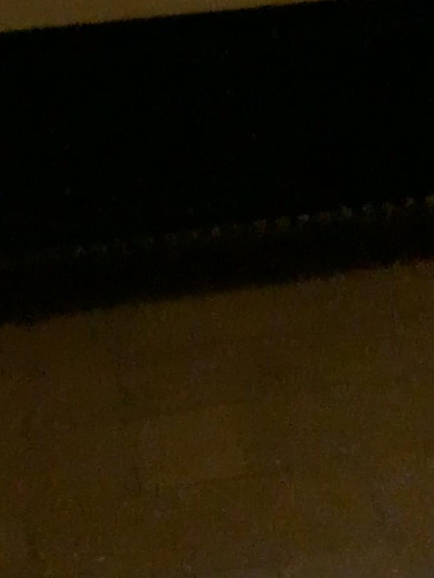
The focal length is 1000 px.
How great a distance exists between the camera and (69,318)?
232 cm

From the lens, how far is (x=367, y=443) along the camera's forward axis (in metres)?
1.93

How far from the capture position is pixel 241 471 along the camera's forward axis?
189cm

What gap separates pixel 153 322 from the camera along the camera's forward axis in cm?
229

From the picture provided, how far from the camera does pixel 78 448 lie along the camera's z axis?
6.45 feet

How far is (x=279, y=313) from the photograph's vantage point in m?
2.30

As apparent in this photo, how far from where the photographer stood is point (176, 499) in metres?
1.84
